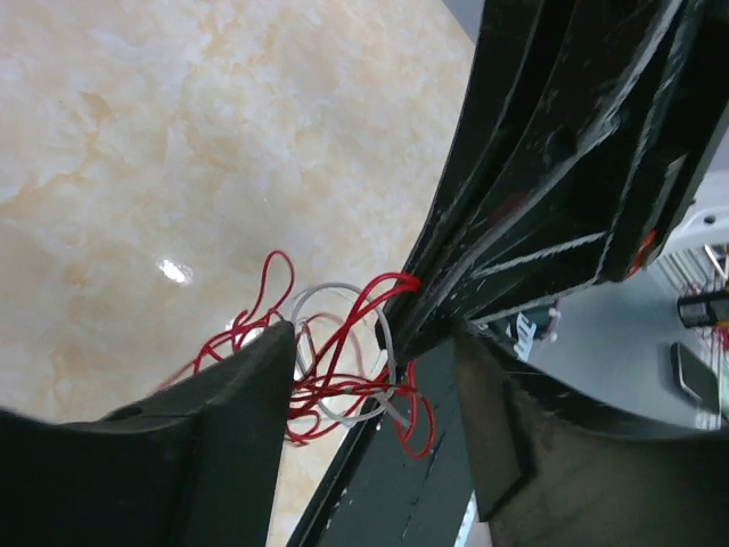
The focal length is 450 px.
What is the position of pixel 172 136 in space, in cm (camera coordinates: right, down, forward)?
(-13.8, -9.6, 30.8)

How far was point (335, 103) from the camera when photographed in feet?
1.32

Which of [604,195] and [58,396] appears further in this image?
[58,396]

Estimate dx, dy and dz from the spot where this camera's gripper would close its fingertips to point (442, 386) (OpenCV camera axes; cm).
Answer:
(6.3, 8.1, 24.7)

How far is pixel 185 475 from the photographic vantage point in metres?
0.06

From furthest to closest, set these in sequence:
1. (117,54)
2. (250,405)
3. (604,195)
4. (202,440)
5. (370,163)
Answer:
(370,163) > (117,54) > (604,195) > (250,405) > (202,440)

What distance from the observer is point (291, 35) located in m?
0.39

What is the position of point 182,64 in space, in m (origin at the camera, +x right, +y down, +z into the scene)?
(-0.138, -0.154, 0.324)

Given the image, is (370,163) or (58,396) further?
(370,163)

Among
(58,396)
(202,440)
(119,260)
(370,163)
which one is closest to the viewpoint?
(202,440)

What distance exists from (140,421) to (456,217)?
3.94 inches

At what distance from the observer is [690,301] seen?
706 millimetres

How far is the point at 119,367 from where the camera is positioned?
0.26 m

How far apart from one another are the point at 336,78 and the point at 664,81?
0.35m

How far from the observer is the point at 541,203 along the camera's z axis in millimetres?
138

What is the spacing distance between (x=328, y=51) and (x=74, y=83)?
21.9 cm

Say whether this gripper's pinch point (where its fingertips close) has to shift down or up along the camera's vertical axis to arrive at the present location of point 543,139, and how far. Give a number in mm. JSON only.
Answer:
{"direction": "up", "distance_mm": 55}

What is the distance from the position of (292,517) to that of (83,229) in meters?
0.23

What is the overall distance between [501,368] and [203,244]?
25.3 centimetres

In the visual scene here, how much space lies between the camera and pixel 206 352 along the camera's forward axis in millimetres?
287

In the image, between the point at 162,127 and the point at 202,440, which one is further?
the point at 162,127

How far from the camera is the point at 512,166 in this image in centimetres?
12.4

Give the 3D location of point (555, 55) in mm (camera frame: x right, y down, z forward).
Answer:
(49, -58, 117)

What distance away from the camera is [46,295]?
0.801 ft

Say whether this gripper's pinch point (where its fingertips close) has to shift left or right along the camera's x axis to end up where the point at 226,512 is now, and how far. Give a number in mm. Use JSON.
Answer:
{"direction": "left", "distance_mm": 28}

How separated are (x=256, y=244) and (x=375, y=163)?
14.9 centimetres

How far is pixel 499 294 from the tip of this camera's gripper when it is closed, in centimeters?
4.6
